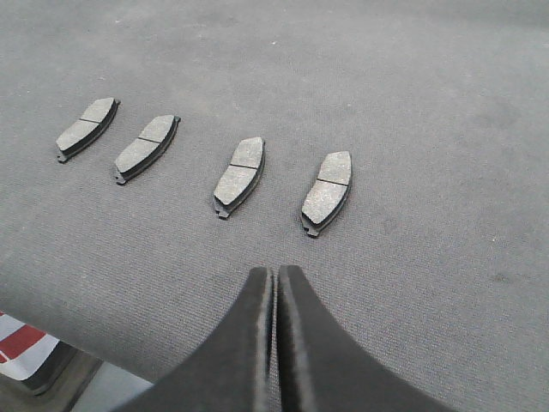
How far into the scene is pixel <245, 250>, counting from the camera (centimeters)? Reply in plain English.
Measured from the camera, pixel <245, 250> is 39.6 centimeters away.
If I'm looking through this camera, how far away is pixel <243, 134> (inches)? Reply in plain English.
Looking through the camera, pixel <243, 134> is about 19.7 inches away.
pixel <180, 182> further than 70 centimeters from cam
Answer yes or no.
no
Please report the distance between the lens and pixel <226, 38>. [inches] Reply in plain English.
From the viewpoint of this photo, pixel <226, 38> is 25.4 inches away.
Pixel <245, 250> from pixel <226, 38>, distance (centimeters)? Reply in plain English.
In the real scene, pixel <245, 250> and pixel <226, 38> are separated by 38.4 centimeters, point to point.
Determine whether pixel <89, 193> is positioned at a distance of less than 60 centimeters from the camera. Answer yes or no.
yes
